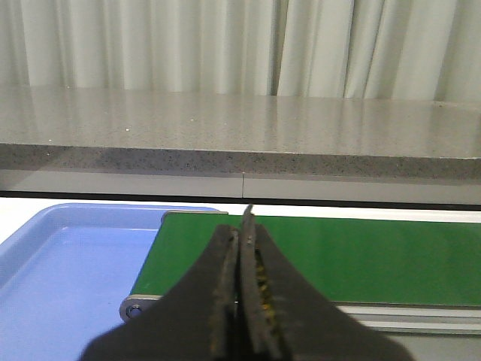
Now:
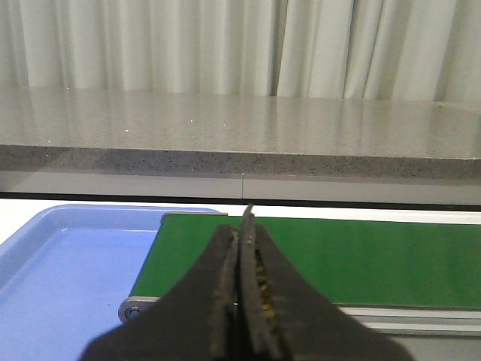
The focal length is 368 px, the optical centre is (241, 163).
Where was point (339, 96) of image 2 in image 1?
[339, 96]
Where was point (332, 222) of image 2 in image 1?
[332, 221]
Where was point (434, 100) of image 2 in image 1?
[435, 100]
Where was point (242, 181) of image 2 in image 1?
[242, 180]
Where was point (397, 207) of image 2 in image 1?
[398, 206]
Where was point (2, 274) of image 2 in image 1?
[3, 273]
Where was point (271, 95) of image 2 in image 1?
[272, 94]
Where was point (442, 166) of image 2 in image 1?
[442, 166]
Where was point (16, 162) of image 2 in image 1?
[17, 160]
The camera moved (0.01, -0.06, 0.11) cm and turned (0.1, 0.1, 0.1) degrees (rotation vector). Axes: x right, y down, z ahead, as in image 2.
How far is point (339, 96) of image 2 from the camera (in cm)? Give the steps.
Match in image 1: (339, 96)
Lens distortion: small
Corrected for the turn = (339, 96) rotated by (-0.1, -0.1, -0.1) degrees = (338, 97)
Disparity in x = 338 - 339 = -1 px, too small to triangulate
Estimated depth ≈ 119.8 cm
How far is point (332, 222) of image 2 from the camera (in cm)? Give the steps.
Match in image 1: (332, 221)
Lens distortion: small
Corrected for the turn = (332, 221) rotated by (-0.1, -0.1, -0.1) degrees = (331, 221)
Disparity in x = 331 - 332 = -1 px, too small to triangulate
Estimated depth ≈ 43.6 cm
